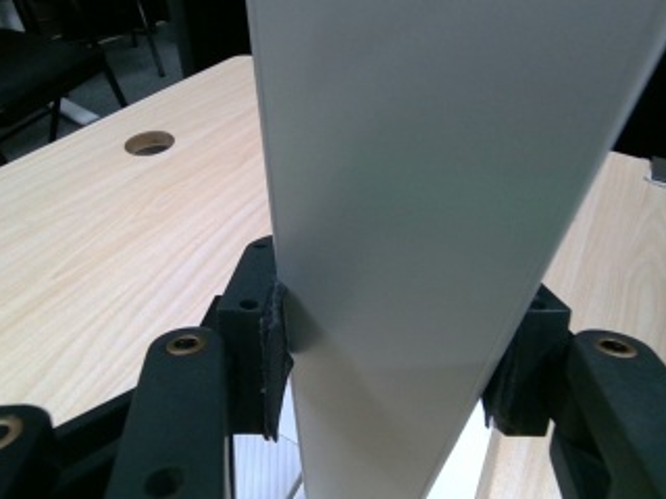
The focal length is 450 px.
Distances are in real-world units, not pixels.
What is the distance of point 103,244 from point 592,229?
1.290ft

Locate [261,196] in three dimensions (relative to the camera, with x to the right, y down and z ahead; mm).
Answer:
(-63, -46, 397)

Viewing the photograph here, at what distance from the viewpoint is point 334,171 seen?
0.209 feet

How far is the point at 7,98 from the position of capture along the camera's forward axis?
1.004 m

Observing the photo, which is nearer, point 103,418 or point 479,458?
point 103,418

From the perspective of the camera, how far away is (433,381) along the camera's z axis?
0.082 metres

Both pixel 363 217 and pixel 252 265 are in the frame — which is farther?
pixel 252 265

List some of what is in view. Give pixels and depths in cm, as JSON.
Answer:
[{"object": "post", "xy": [423, 238], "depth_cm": 6.5}]

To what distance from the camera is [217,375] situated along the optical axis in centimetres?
6.4

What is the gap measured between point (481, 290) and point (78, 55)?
1.384 m

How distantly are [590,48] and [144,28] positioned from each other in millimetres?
2394

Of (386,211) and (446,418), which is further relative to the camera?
(446,418)

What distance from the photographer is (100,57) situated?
3.930ft

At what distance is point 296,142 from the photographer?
0.206ft

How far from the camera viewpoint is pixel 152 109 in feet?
1.692

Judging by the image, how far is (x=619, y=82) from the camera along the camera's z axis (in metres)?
0.045

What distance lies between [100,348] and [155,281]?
0.060 metres

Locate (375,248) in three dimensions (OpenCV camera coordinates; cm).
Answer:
(0.7, 0.0, 6.9)
